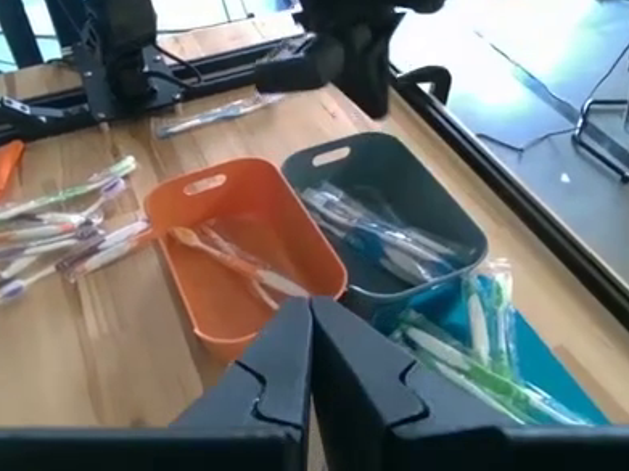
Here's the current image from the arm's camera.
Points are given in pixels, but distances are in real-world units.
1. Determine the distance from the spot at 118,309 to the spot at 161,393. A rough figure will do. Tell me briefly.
roughly 4 inches
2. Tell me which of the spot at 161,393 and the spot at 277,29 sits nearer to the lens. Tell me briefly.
Should be the spot at 161,393.
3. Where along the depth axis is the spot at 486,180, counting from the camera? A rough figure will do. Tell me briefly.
Estimated at 26 inches.
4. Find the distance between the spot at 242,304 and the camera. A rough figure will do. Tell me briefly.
It's about 21 inches away.
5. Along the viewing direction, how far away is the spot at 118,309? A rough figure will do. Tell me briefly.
21 inches from the camera.
